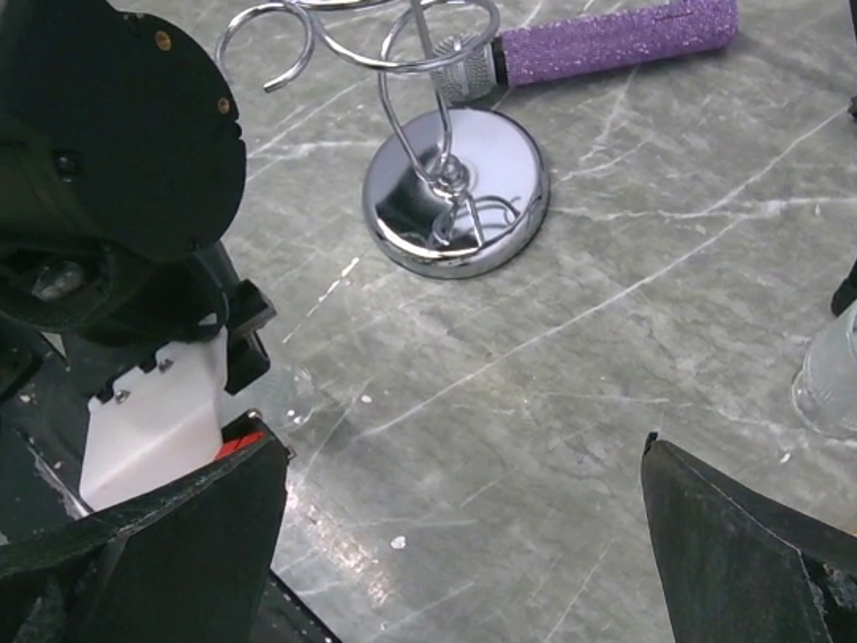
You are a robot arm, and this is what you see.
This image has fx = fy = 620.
**Question:** How far apart sideways are the gripper tips and the purple handle near column 615, row 38, and in what direction?
**Answer:** right 10.4 cm

**Question:** Report the distance the purple handle near column 615, row 38 lies ahead of the fingertips along the gripper's heading.
**Answer:** ~42.9 cm

